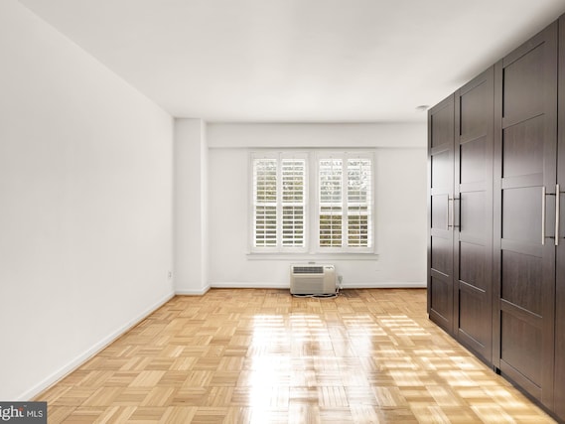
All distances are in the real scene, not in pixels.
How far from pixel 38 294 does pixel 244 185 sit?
12.1 feet

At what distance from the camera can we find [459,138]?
345 cm

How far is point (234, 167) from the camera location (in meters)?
6.04

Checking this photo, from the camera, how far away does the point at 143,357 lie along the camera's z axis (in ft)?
10.8

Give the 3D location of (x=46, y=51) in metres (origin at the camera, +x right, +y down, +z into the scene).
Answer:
(-1.62, -1.11, 2.73)

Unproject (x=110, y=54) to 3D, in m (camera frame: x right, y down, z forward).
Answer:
(-1.42, -1.31, 3.27)

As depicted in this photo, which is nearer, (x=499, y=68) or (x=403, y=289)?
(x=499, y=68)

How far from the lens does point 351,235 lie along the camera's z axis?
6.00 metres

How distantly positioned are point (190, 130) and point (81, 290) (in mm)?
3021

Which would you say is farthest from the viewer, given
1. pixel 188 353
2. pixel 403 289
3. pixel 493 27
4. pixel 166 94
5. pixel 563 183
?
pixel 403 289

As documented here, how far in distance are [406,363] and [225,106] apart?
359 centimetres

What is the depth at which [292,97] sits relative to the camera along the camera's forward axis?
450 centimetres

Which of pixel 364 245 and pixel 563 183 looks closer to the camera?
pixel 563 183

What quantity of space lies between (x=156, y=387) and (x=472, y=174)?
2960 millimetres

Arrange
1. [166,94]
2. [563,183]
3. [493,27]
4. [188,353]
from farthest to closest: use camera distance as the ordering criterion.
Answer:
[166,94], [188,353], [493,27], [563,183]

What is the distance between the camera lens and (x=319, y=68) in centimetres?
354

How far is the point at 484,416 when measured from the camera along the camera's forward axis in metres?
2.25

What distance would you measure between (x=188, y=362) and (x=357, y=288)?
341cm

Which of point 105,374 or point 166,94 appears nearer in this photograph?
point 105,374

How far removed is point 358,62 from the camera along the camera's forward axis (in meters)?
3.40

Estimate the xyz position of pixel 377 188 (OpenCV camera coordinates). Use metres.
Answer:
(1.48, -0.37, 5.98)

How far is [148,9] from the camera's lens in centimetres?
251

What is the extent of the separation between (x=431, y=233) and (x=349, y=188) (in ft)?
6.72
